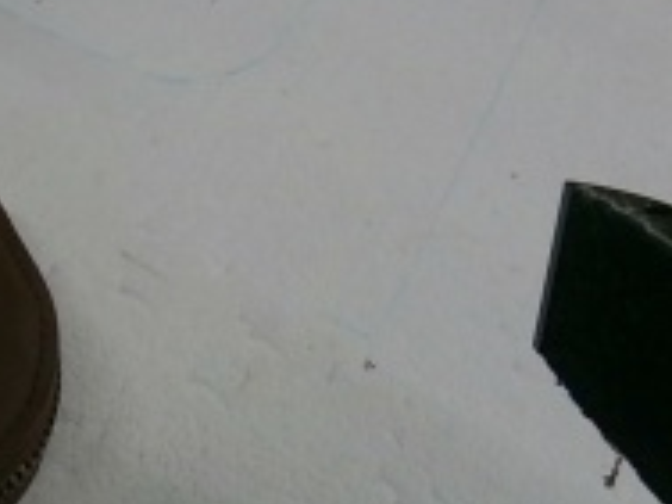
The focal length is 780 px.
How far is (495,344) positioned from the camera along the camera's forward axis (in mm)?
201

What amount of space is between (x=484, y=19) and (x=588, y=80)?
0.042 m

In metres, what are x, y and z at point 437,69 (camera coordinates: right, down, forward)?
(0.032, -0.061, 0.272)

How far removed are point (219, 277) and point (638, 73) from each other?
181mm

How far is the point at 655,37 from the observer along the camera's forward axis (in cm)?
31.4

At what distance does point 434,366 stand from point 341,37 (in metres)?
0.129

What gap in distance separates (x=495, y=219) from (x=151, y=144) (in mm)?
99

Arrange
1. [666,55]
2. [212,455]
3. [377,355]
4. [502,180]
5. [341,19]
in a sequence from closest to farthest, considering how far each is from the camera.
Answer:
[212,455] < [377,355] < [502,180] < [341,19] < [666,55]

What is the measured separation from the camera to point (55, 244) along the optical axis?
0.186 m

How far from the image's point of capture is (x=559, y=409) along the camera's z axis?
194 millimetres

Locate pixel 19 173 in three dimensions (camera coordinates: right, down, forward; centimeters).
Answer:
(-8.4, -2.1, 19.8)

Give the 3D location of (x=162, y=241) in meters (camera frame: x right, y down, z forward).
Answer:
(-0.044, -0.003, 0.195)

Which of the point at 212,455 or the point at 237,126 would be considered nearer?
the point at 212,455

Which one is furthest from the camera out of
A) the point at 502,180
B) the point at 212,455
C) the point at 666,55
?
the point at 666,55

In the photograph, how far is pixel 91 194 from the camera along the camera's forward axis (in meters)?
0.199

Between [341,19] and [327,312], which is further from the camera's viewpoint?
[341,19]

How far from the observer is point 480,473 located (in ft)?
0.582

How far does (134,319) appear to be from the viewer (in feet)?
0.585

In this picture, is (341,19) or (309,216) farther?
(341,19)

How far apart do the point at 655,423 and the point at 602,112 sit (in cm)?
19.9

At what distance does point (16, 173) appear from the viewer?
19.7cm

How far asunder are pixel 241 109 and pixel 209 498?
0.123 m

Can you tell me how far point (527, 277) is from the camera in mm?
219
